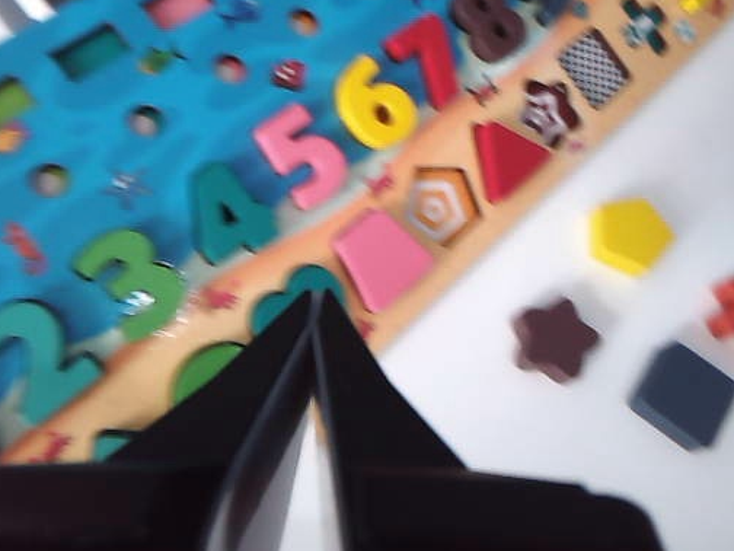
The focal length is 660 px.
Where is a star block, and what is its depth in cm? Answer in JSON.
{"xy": [557, 338], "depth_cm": 26.3}
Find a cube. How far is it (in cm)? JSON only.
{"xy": [685, 395], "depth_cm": 25.9}
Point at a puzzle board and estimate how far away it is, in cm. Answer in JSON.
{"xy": [93, 152], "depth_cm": 23.4}
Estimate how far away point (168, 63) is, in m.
0.251
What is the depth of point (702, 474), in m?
0.260
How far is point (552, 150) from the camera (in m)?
0.301
